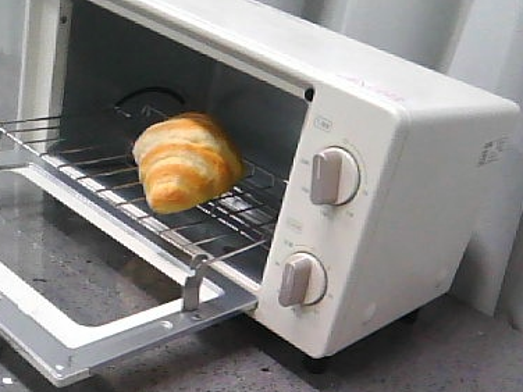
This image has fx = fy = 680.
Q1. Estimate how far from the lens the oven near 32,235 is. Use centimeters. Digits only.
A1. 56.0

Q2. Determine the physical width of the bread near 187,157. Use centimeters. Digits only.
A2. 7.4

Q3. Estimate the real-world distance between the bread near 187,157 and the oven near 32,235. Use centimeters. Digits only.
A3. 16.0

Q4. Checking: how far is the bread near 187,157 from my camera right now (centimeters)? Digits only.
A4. 50.0

